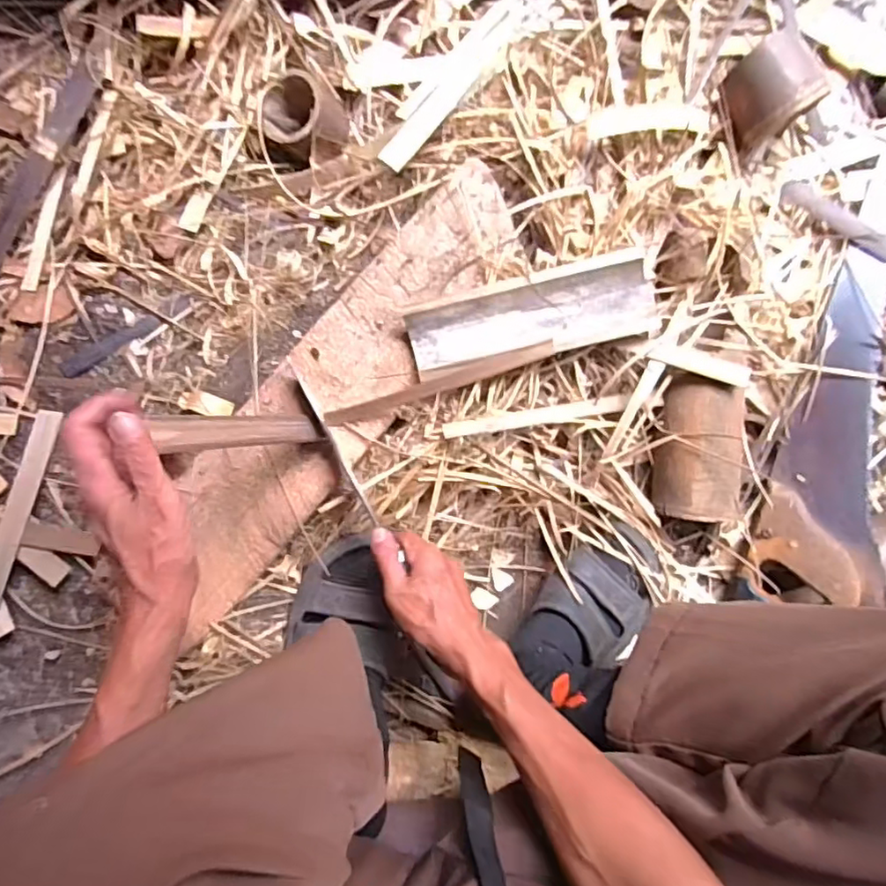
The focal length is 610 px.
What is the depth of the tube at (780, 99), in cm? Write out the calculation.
Edges: (733, 137), (822, 64)
Actual size ~ 11.6 cm
Size in pixels = sqrt((822 - 733)**2 + (137 - 64)**2) = 115 px
Distance from the camera = focal length * actual size / size in pixels = 610 * 11.6 / 115 = 61.5 cm
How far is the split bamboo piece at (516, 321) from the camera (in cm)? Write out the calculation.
Edges: (410, 347), (652, 287)
Actual size ~ 23.7 cm
Size in pixels = sqrt((652 - 410)**2 + (347 - 287)**2) = 249 px
Distance from the camera = focal length * actual size / size in pixels = 610 * 23.7 / 249 = 58.1 cm
